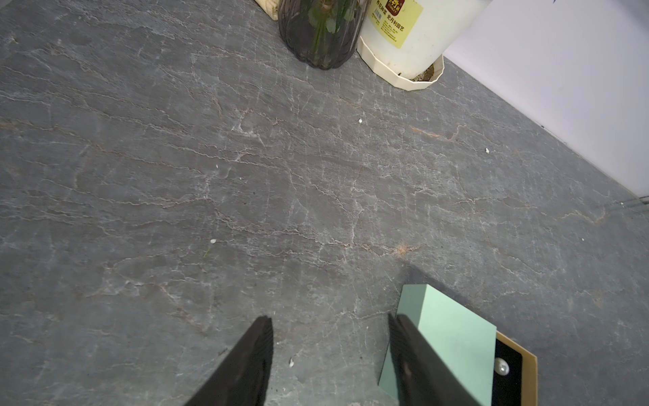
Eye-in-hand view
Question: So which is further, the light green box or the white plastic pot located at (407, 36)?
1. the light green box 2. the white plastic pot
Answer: 2. the white plastic pot

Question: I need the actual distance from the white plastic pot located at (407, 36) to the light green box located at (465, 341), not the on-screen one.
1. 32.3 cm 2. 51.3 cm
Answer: 1. 32.3 cm

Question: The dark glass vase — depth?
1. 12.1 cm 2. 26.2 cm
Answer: 2. 26.2 cm

